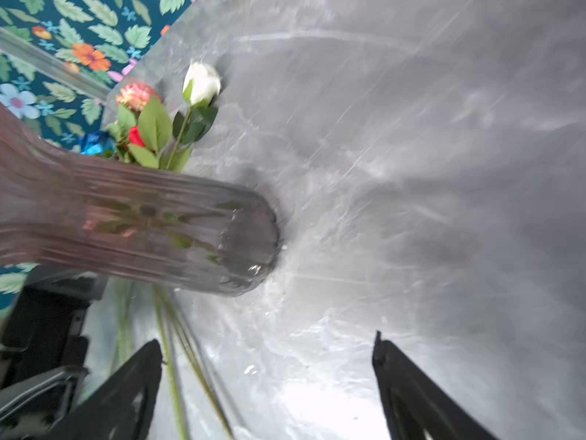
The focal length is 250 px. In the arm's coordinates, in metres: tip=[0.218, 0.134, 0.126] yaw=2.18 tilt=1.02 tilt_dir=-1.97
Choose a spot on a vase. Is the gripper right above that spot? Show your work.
Vase: pixel (2, 199)
Going straight down, the gripper lands at: (369, 329)
Offset right in the image ≈ -0.084 m
Offset up in the image ≈ 0.059 m
Image right, in the arm's axes = (cos(yaw), sin(yaw)) = (cos(2.18), sin(2.18)) = (-0.572, 0.820)
Image up, in the arm's axes = (-sin(yaw), cos(yaw)) = (-0.820, -0.572)
Move = offset right × image right + offset up × image up = -0.084 × (-0.572, 0.820) + 0.059 × (-0.820, -0.572) = (0.000, -0.103) m
Target = tip + move = (0.218, 0.134) + (0.000, -0.103) = (0.218, 0.031) m
Distance to move = √(0.000² + (-0.103)²) = 0.103 m
Lined up (within 0.02 m)? 0.103 ≥ 0.02, so no
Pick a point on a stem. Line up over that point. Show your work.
Stem: pixel (156, 300)
Going straight down, the gripper lands at: (369, 329)
Offset right in the image ≈ -0.294 m
Offset up in the image ≈ 0.023 m
Image right, in the arm's axes = (cos(yaw), sin(yaw)) = (cos(2.18), sin(2.18)) = (-0.572, 0.820)
Image up, in the arm's axes = (-sin(yaw), cos(yaw)) = (-0.820, -0.572)
Move = offset right × image right + offset up × image up = -0.294 × (-0.572, 0.820) + 0.023 × (-0.820, -0.572) = (0.149, -0.254) m
Target = tip + move = (0.218, 0.134) + (0.149, -0.254) = (0.367, -0.120) m
Distance to move = √(0.149² + (-0.254)²) = 0.294 m
Lined up before moving (within 0.02 m)? 0.294 ≥ 0.02, so no
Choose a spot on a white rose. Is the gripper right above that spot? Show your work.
White rose: pixel (204, 75)
Going straight down, the gripper lands at: (369, 329)
Offset right in the image ≈ -0.160 m
Offset up in the image ≈ 0.292 m
Image right, in the arm's axes = (cos(yaw), sin(yaw)) = (cos(2.18), sin(2.18)) = (-0.572, 0.820)
Image up, in the arm's axes = (-sin(yaw), cos(yaw)) = (-0.820, -0.572)
Move = offset right × image right + offset up × image up = -0.160 × (-0.572, 0.820) + 0.292 × (-0.820, -0.572) = (-0.148, -0.298) m
Target = tip + move = (0.218, 0.134) + (-0.148, -0.298) = (0.070, -0.164) m
Distance to move = √((-0.148)² + (-0.298)²) = 0.333 m
Lined up (within 0.02 m)? 0.333 ≥ 0.02, so no
